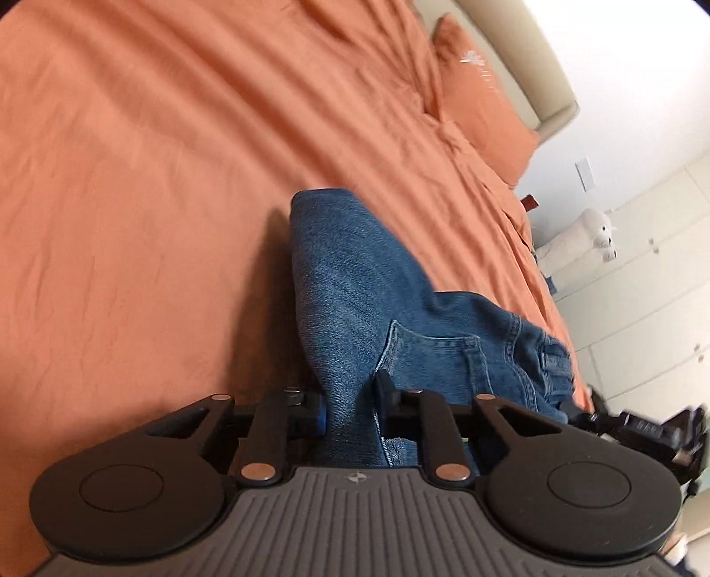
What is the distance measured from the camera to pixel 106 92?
136mm

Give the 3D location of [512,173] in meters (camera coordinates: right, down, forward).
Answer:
(0.618, -0.503, 1.131)

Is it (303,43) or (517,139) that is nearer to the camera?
(303,43)

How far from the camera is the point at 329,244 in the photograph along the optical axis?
166mm

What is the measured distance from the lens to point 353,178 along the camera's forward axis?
0.294 metres

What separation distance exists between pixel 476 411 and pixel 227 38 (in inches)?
15.30

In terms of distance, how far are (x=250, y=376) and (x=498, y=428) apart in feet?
0.369

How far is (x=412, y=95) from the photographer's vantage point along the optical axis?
661 millimetres

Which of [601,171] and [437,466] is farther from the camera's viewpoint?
[601,171]

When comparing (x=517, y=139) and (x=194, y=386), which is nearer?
(x=194, y=386)

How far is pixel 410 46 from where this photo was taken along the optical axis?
24.63 inches

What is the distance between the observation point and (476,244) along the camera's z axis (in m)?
0.476

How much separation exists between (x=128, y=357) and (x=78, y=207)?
79 mm

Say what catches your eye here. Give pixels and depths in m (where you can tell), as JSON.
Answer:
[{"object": "back pocket", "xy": [434, 360]}, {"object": "orange pillow", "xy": [479, 97], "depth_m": 0.877}, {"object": "pants", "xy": [355, 284], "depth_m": 0.161}]

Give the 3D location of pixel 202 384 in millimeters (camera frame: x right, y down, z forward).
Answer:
(-66, 36, 129)

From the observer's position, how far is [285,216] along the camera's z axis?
0.215 meters

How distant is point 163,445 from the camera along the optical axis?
63 millimetres

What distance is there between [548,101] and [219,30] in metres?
1.502
